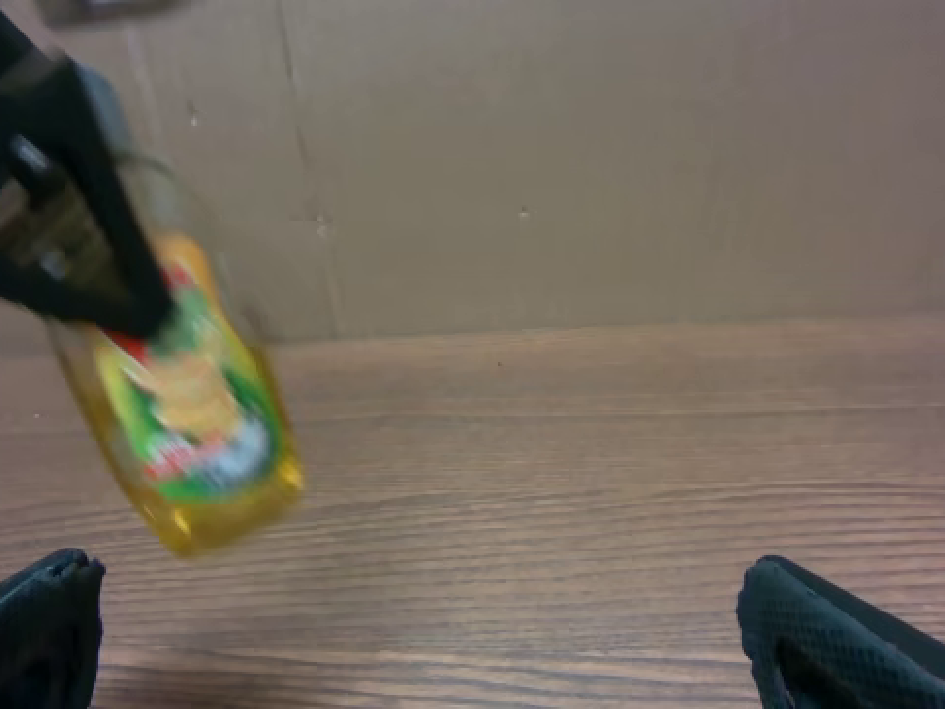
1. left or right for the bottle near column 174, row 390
Left.
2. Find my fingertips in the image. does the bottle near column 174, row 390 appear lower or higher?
Higher.
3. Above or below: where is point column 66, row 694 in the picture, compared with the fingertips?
Below.
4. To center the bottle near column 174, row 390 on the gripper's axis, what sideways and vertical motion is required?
Left: 8.9 cm, down: 2.9 cm.
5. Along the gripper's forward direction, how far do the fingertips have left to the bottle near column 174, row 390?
11.6 cm.
